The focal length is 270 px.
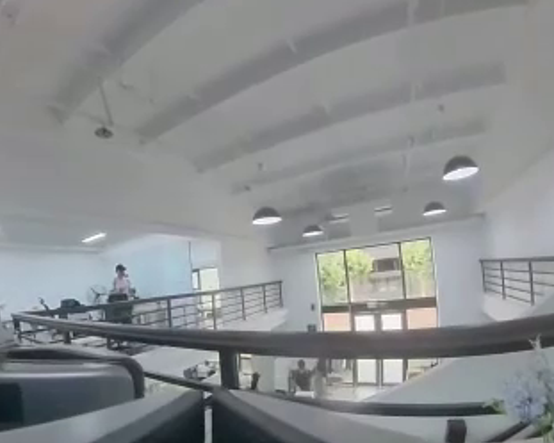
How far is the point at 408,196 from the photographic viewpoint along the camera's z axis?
6.700 m

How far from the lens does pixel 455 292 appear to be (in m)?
6.617

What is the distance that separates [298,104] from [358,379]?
7772 millimetres

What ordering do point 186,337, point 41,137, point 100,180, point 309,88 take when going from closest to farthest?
point 186,337 → point 41,137 → point 100,180 → point 309,88

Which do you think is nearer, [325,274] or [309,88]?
[309,88]

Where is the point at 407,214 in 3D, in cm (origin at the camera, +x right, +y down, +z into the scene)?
(321.8, -22.2, 671.2)

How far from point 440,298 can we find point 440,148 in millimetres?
3816

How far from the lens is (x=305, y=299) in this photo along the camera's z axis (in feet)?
25.295

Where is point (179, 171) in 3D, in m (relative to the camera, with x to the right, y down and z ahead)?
(-1.809, -0.986, 4.859)

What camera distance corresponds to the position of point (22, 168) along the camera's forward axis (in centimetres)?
232.9

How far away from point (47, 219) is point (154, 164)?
2.120 meters

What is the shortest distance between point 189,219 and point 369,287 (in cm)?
523.2

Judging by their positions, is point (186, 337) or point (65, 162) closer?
point (186, 337)

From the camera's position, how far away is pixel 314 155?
18.487ft

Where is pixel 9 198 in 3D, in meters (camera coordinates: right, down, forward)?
(-3.006, -0.391, 2.148)

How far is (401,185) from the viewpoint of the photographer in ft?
22.024

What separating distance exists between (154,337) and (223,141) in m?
4.275

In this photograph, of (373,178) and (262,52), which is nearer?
(262,52)

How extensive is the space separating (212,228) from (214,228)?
0.049 metres

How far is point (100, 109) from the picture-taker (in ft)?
10.157

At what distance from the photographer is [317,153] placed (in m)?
5.583

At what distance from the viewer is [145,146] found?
4189 millimetres

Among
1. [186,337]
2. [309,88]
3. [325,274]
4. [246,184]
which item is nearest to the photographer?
[186,337]
